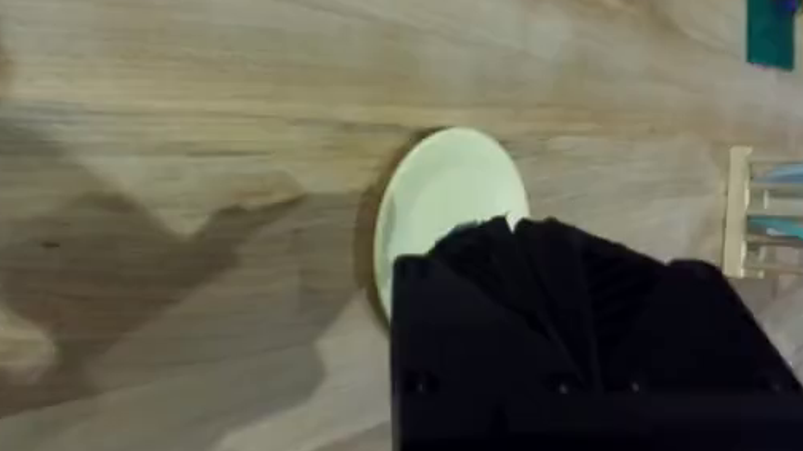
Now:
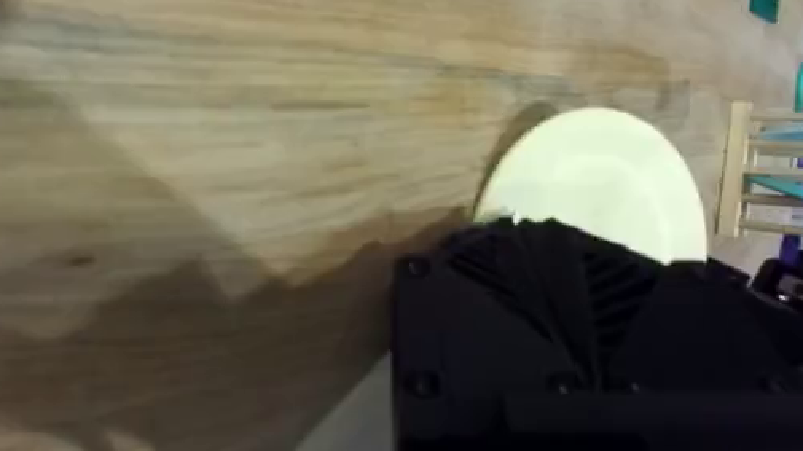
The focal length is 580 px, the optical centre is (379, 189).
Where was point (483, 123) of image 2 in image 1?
[385, 166]
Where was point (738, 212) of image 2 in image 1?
[742, 252]
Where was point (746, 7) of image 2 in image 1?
[742, 58]
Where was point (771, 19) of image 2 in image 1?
[786, 67]
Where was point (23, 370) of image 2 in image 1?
[15, 305]
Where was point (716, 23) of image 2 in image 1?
[692, 75]
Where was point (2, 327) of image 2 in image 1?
[4, 278]
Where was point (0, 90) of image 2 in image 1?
[9, 146]
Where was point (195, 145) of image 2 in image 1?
[131, 179]
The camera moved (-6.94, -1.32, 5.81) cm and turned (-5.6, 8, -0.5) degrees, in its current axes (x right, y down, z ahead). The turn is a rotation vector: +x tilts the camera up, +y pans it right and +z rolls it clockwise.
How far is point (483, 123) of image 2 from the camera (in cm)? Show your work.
In image 1: (385, 166)
Lens distortion: small
Corrected for the turn = (385, 166) rotated by (5.6, -8, 0.5) degrees = (304, 108)
Shift in x = 304 - 483 = -179 px
Pixels from centre = 304 - 379 = -75 px
Depth = (focal length * move right - pixels from centre * move ahead) / shift = (580 * (-6.94) - (-75) * 5.81) / (-179) = (-4025.2 - (-435.75)) / (-179) = -3589.45 / (-179) = 20.1 cm
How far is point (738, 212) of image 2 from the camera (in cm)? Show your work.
In image 1: (742, 252)
Lens distortion: small
Corrected for the turn = (742, 252) rotated by (5.6, -8, 0.5) degrees = (636, 195)
Shift in x = 636 - 738 = -102 px
Pixels from centre = 636 - 379 = 257 px
Depth = (focal length * move right - pixels from centre * move ahead) / shift = (580 * (-6.94) - 257 * 5.81) / (-102) = (-4025.2 - 1493.17) / (-102) = -5518.37 / (-102) = 54.1 cm
